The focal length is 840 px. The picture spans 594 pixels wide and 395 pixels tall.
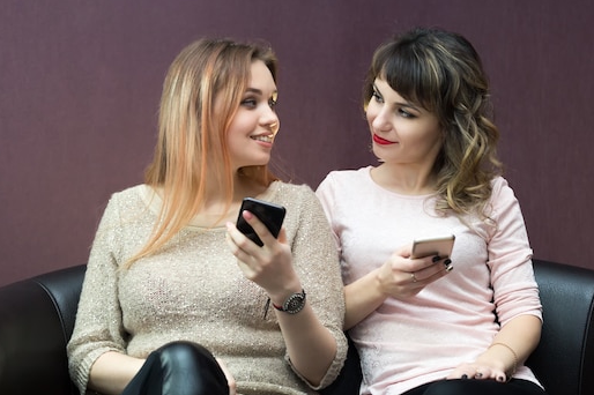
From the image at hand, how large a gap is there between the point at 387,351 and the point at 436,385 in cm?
31

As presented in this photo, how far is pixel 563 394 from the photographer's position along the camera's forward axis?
1.94m

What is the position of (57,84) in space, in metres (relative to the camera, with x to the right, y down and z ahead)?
(-0.73, -0.34, 2.59)

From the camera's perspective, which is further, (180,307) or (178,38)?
(178,38)

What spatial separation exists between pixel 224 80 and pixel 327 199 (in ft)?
1.31

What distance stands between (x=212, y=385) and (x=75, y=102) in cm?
146

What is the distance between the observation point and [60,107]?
260 centimetres

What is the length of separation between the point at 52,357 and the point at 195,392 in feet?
1.85

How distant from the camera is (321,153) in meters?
2.90

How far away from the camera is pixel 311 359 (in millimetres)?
1681

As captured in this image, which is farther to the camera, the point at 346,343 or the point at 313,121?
the point at 313,121

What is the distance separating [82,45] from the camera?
261cm

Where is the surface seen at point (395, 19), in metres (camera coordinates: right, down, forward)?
(0.33, -0.60, 2.86)

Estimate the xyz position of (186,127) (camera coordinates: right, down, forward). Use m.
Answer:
(-0.24, -0.15, 1.81)

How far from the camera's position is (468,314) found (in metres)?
1.88

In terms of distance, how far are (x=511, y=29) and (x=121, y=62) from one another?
126cm

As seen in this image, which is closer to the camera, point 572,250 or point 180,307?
point 180,307

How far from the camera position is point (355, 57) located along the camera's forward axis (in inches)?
114

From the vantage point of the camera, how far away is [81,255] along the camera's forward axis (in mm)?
2649

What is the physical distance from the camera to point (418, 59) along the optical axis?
1.89 meters

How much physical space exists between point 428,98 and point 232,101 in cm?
43
